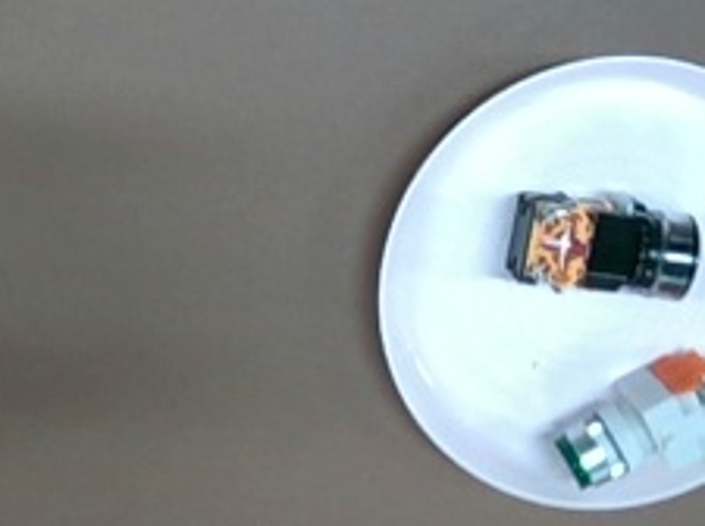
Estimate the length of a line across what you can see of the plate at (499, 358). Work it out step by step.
True size ≈ 18.3 cm
Opposite edges: (612, 57), (612, 508)
Size in the image = 508 - 57 = 451 px
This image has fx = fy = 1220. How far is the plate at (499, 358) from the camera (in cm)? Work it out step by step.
Depth = focal length * true size / size in the image = 1220 * 18.3 / 451 = 49.5 cm
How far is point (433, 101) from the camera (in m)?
0.477
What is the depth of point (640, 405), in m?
0.476
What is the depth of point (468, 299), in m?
0.493
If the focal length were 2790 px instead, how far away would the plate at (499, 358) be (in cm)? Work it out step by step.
Depth = focal length * true size / size in the image = 2790 * 18.3 / 451 = 113.2 cm
